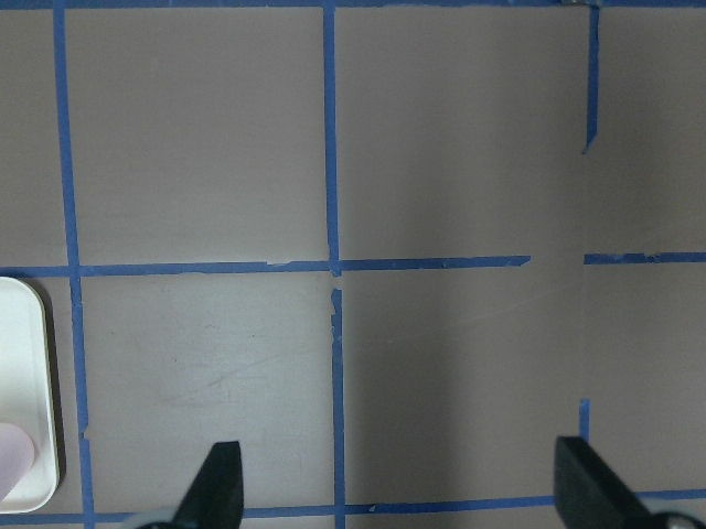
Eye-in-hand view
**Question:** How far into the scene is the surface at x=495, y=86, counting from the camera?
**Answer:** 477 mm

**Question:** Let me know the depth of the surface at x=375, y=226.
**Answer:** 483 mm

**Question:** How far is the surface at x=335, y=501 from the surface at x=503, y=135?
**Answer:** 390 mm

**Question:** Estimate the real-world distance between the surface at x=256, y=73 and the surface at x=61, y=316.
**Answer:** 291 mm

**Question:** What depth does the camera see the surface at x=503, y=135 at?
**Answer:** 480 mm

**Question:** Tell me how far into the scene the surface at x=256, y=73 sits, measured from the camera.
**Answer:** 468 mm

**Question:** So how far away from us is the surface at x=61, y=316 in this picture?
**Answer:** 479 mm

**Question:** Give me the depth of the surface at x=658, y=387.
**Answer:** 505 mm

